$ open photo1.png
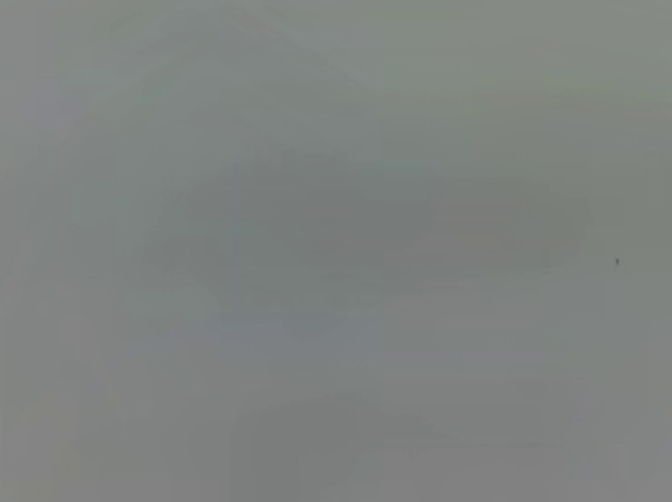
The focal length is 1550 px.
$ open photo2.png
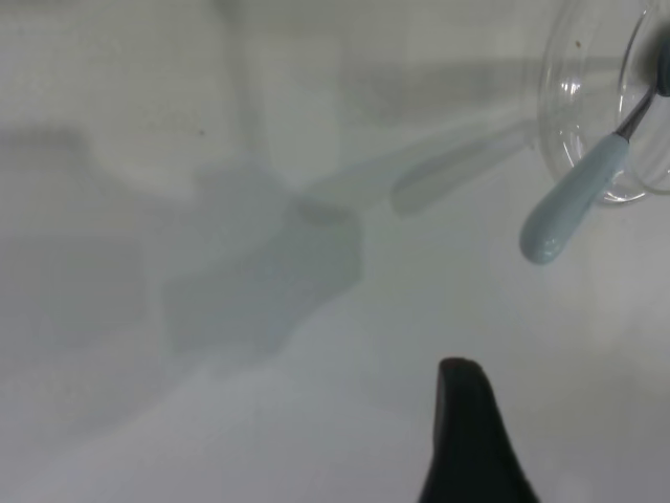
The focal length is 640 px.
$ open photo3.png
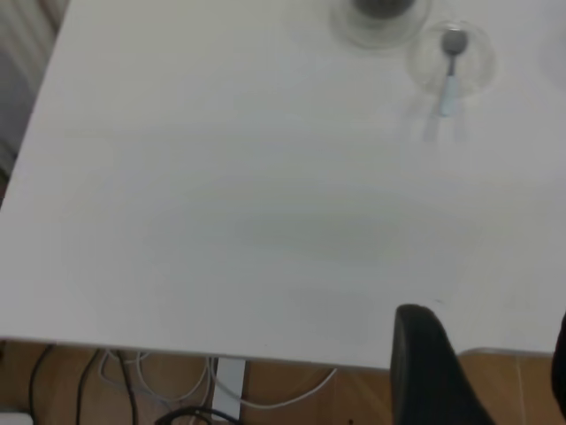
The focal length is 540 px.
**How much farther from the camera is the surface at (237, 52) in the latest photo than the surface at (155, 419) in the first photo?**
10.9 cm

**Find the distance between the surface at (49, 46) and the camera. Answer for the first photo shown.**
53.2 cm

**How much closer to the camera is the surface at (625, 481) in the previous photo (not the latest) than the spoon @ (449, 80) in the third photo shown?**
22.8 cm

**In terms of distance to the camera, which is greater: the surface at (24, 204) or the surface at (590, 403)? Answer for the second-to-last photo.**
the surface at (590, 403)

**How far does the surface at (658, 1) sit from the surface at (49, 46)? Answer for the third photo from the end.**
20.7 cm

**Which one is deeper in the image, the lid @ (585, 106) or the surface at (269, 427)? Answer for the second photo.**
the lid @ (585, 106)

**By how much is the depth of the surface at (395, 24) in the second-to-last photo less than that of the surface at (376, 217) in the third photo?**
31.4 cm

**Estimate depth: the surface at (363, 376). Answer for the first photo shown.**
47.5 cm

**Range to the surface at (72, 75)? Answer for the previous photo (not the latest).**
14.4 cm

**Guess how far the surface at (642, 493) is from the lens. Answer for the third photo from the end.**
45.2 cm

